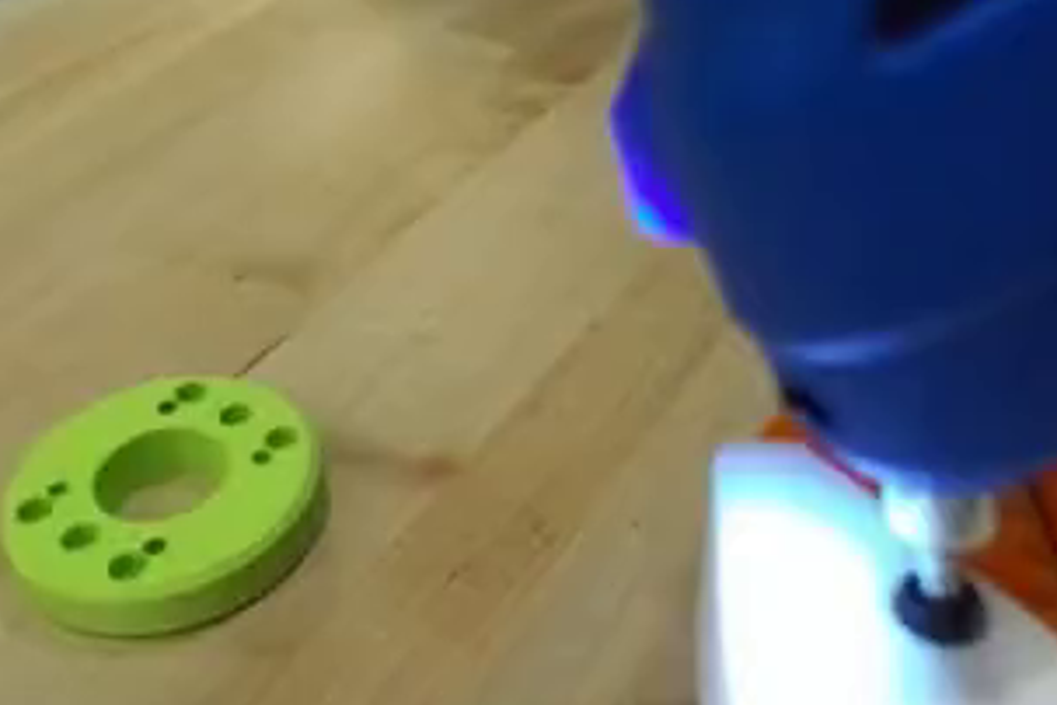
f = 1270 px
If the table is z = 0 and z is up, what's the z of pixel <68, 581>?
19 mm
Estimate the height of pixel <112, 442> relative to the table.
20 mm
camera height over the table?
289 mm
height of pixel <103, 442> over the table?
20 mm
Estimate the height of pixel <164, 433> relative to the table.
18 mm
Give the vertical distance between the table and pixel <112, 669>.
0 mm
